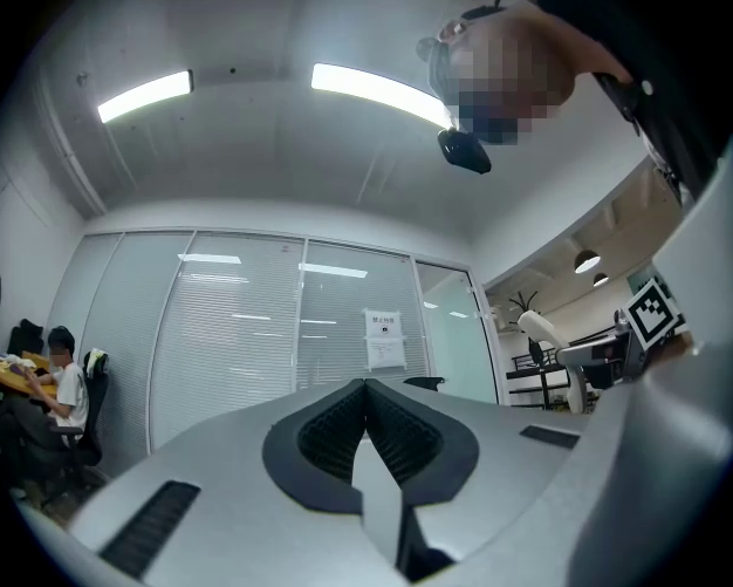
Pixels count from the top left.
Between the surface at (405, 204) and the surface at (269, 354), which is further from where the shot was taken?
=> the surface at (405, 204)
Say the depth of the surface at (430, 257).
=> 6.2 feet
How distant is the surface at (391, 211) from the surface at (445, 372)?
=> 6.0 feet
What is the depth value of the surface at (445, 372)?
=> 4.7 feet
How far apart, point to point, are the surface at (430, 257) and the surface at (405, 204)?
=> 2.7 feet
